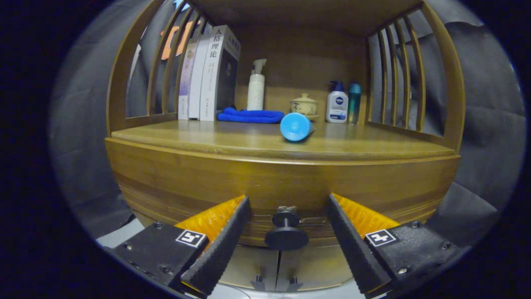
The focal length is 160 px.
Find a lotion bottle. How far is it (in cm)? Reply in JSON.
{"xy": [257, 78], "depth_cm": 42.0}
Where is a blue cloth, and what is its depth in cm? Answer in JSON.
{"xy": [243, 116], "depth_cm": 33.9}
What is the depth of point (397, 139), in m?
0.216
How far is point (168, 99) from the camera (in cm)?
27.7
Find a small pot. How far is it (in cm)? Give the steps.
Location: (303, 106)
Edges: (290, 104), (317, 104)
Apparent size = 317 - 290 = 27 px
Physical size: about 7.2 cm
Distance from the camera = focal length * physical size / apparent size = 160 * 7.2 / 27 = 42.7 cm
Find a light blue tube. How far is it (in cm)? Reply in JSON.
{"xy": [297, 127], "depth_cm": 17.1}
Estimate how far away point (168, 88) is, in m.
0.270
